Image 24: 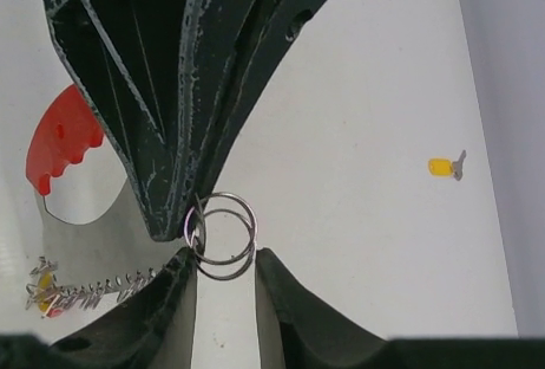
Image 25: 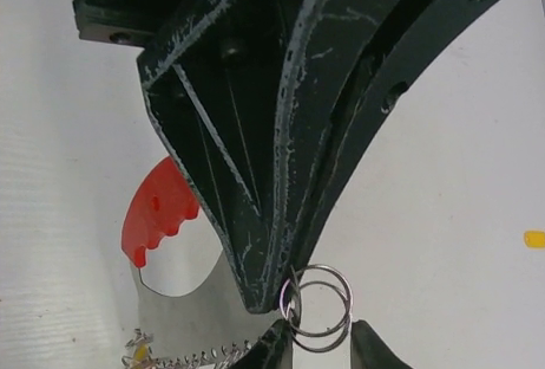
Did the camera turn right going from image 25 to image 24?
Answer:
yes
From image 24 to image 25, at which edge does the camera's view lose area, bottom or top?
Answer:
bottom
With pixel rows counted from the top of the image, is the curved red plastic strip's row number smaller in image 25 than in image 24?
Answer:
no
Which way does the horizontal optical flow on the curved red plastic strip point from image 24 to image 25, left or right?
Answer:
right
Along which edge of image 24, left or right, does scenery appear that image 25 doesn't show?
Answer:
right
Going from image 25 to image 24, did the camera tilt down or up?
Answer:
down
